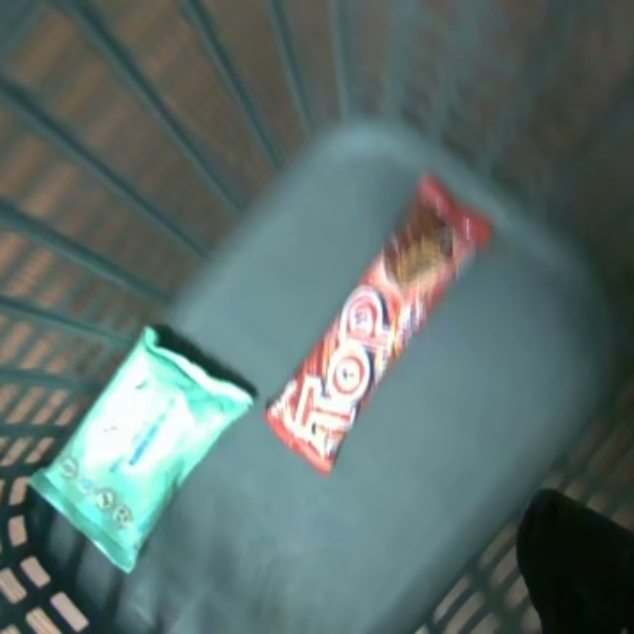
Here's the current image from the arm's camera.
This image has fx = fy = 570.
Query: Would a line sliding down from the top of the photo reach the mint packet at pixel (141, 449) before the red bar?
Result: no
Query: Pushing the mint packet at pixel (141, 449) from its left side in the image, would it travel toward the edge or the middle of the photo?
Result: the middle
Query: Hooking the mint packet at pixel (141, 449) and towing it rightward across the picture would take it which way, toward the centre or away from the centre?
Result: toward the centre
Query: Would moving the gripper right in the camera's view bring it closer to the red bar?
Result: yes
